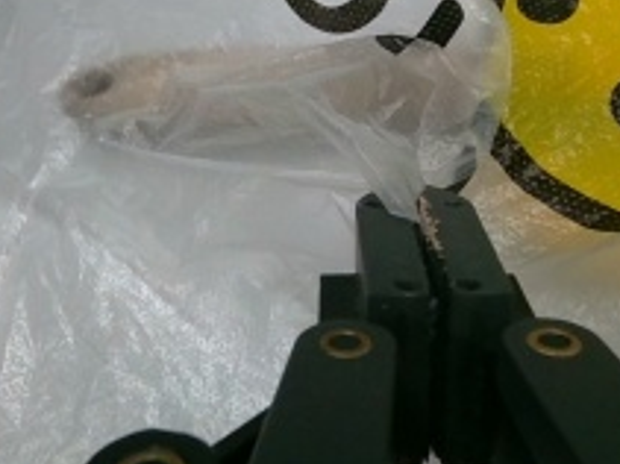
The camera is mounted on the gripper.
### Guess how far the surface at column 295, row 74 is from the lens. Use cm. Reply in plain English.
14.9 centimetres.

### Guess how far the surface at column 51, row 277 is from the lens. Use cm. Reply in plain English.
14.9 centimetres.

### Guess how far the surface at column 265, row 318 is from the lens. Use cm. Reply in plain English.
13.0 centimetres.

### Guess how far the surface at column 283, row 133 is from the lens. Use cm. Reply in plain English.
14.8 centimetres.

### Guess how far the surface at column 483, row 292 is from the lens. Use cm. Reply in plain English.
7.5 centimetres.

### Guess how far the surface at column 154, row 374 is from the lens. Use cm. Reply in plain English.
12.7 centimetres.

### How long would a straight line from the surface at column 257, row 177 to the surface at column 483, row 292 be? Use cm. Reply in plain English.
~8.4 centimetres

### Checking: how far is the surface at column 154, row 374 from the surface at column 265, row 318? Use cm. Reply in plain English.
About 2.4 centimetres apart.

